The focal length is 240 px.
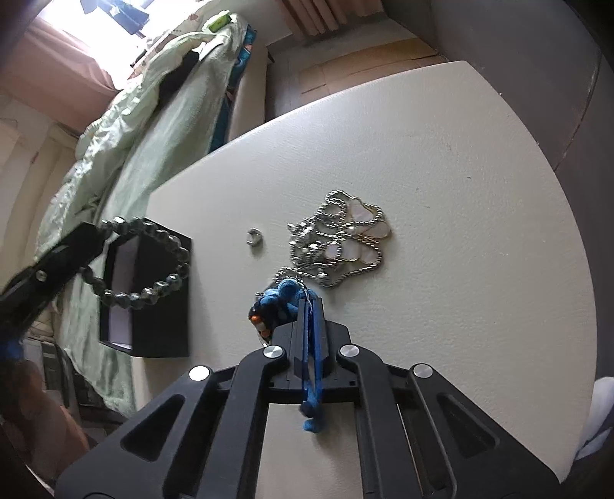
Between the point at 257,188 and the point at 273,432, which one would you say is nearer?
the point at 273,432

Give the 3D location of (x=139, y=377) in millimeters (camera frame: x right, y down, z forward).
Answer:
(-208, 163, 203)

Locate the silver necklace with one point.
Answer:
(338, 238)

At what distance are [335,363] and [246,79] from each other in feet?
3.240

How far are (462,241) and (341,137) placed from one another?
0.118 metres

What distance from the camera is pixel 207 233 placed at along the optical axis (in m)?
0.209

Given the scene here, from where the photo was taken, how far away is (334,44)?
0.986m

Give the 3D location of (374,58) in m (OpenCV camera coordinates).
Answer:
(0.313, -0.884, 0.814)

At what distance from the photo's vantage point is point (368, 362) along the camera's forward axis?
0.070m

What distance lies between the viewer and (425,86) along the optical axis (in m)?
0.149

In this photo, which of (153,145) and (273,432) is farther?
(153,145)

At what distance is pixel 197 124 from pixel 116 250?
364 millimetres

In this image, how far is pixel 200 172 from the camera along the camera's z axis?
0.251 metres

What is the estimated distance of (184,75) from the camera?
0.508 m

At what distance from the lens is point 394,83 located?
0.538ft

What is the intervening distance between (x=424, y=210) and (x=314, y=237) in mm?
72

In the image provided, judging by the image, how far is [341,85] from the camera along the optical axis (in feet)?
2.753

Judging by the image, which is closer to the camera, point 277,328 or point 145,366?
point 277,328
